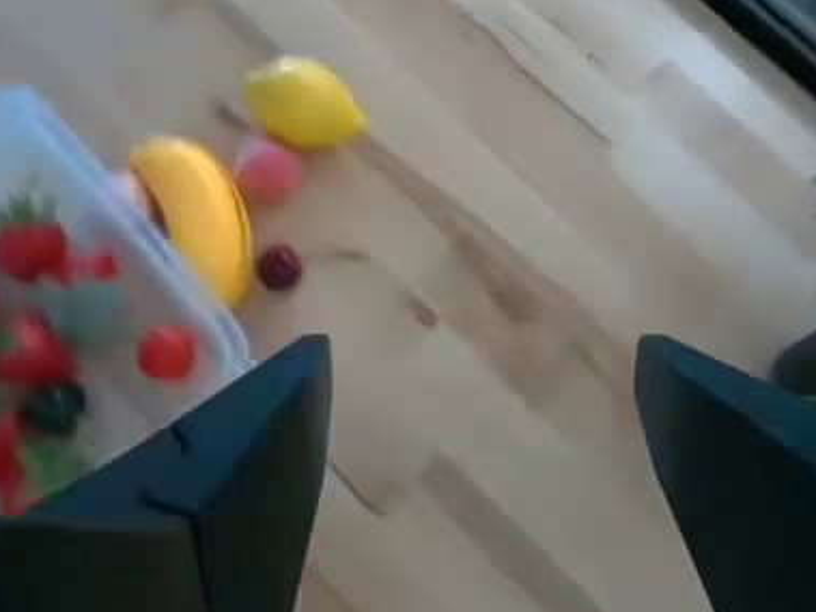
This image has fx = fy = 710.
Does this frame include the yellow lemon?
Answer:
Yep.
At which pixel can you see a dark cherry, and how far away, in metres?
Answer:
(278, 266), 0.330 meters
